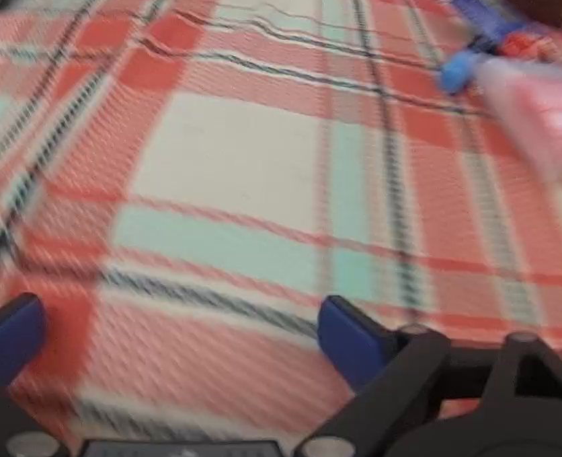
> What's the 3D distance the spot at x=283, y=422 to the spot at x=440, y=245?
about 10.2 centimetres
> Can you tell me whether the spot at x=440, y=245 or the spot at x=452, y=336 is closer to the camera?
the spot at x=452, y=336
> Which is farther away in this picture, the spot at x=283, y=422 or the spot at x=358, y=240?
the spot at x=358, y=240
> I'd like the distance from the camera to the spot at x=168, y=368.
about 14.7 centimetres
